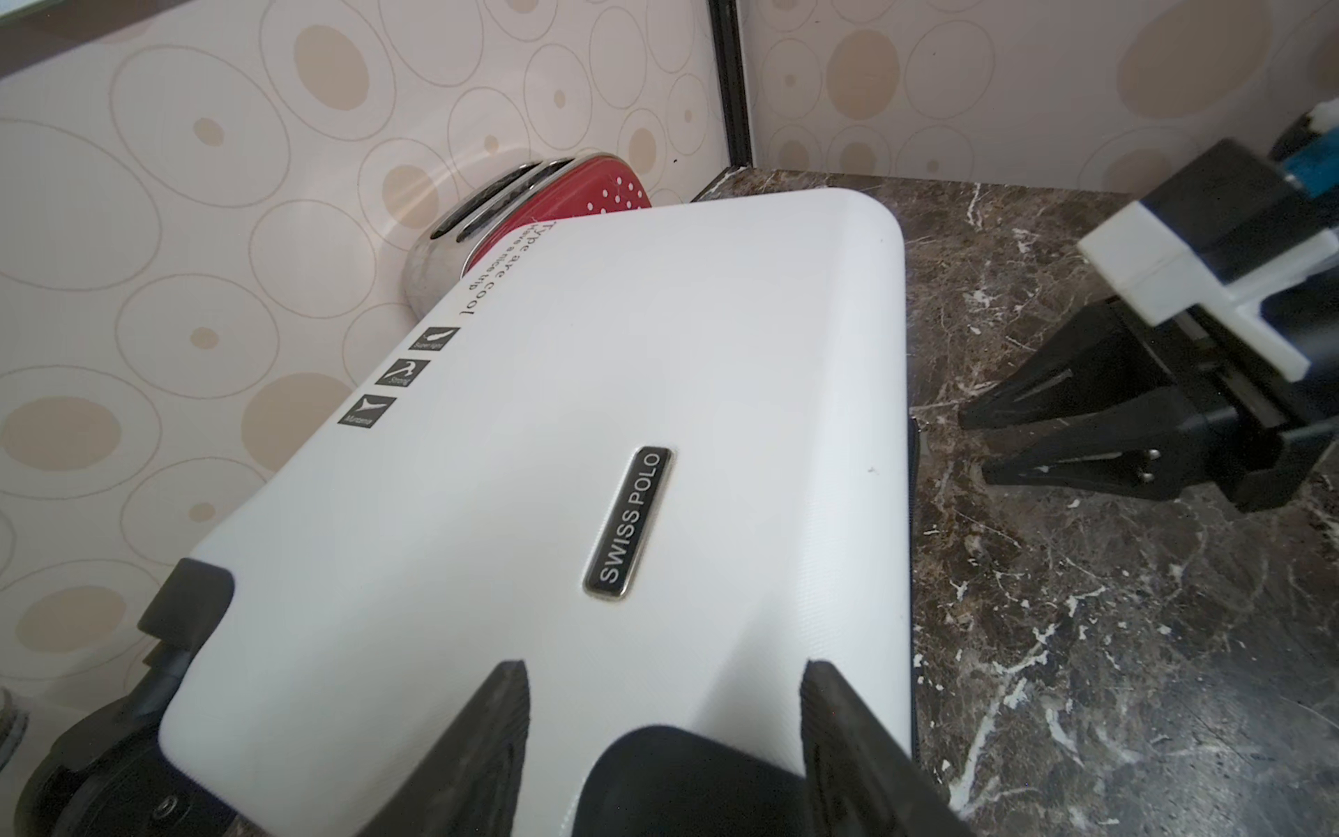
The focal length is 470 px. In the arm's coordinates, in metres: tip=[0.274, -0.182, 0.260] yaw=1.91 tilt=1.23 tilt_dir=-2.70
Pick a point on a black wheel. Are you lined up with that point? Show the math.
Black wheel: at (137, 797)
Where the gripper would land if lowered vertically: (692, 711)
Error right in the picture ≈ -0.209 m
Error up in the picture ≈ -0.007 m
Picture right, in the arm's axes = (cos(yaw), sin(yaw)) = (cos(1.91), sin(1.91)) = (-0.333, 0.943)
Picture up, in the arm's axes = (-sin(yaw), cos(yaw)) = (-0.943, -0.333)
Move = error right * picture right + error up * picture up = -0.209 * (-0.333, 0.943) + (-0.007) * (-0.943, -0.333) = (0.076, -0.195) m
Target = tip + move = (0.274, -0.182) + (0.076, -0.195) = (0.350, -0.377) m
Length of the move = sqrt(0.076^2 + (-0.195)^2) = 0.209 m
Lined up (within 0.02 m)? 0.209 >= 0.02, so no
